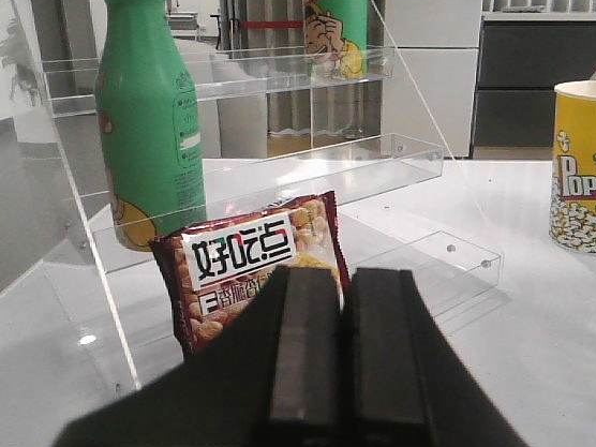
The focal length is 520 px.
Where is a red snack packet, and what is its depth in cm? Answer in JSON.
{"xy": [218, 263], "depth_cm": 34.9}
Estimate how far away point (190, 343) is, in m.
0.341
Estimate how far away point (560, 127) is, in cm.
57.4
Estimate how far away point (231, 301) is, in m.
0.353
